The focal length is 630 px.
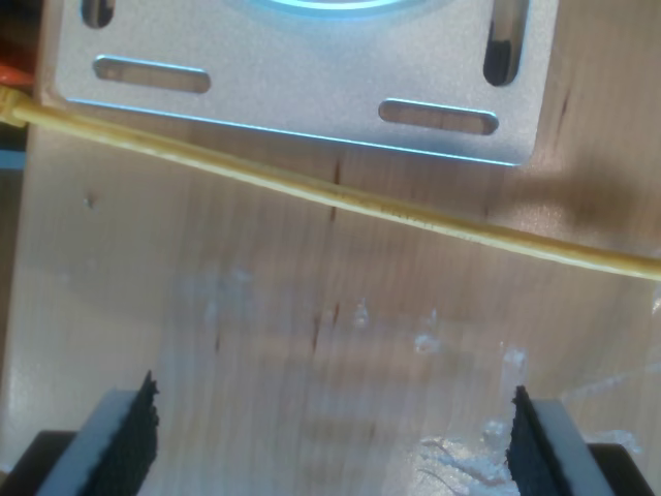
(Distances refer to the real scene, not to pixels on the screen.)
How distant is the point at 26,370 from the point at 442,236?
12.1 cm

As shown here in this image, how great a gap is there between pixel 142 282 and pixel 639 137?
13.8cm

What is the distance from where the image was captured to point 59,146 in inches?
6.59

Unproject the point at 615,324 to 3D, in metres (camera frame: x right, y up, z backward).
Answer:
(0.074, -0.021, -0.170)

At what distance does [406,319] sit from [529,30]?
8.1 cm

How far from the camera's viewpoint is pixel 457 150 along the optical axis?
16.5cm

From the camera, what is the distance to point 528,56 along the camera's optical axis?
0.160m

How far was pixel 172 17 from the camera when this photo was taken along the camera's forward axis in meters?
0.159

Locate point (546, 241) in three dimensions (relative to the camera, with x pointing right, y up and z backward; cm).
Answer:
(5.4, 0.1, -16.4)

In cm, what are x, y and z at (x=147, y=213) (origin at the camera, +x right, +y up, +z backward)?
(-5.1, 0.9, -16.9)

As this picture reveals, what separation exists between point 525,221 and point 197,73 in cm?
9.4

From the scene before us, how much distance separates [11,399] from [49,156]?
69 millimetres

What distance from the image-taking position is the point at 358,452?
0.579ft

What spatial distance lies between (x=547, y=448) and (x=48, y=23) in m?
0.151

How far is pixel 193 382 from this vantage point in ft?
0.574

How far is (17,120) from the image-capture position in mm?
162

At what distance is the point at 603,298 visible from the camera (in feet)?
0.557

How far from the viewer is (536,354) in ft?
0.564
